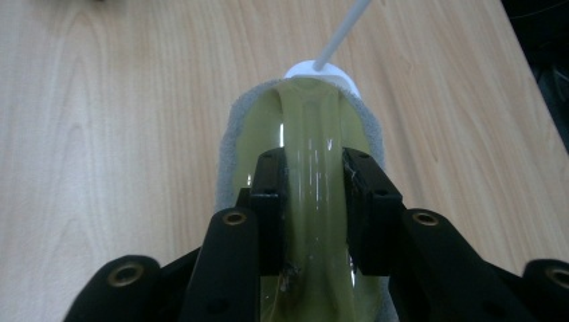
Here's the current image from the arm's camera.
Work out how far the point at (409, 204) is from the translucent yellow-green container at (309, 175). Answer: 18.2 centimeters
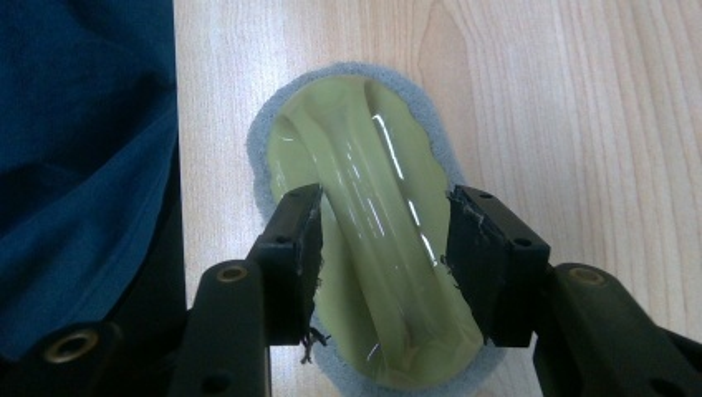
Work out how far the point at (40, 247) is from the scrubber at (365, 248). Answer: 19.8 centimeters
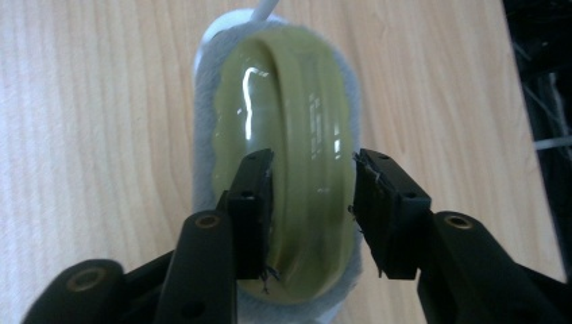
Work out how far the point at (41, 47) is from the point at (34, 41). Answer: 0.4 centimeters
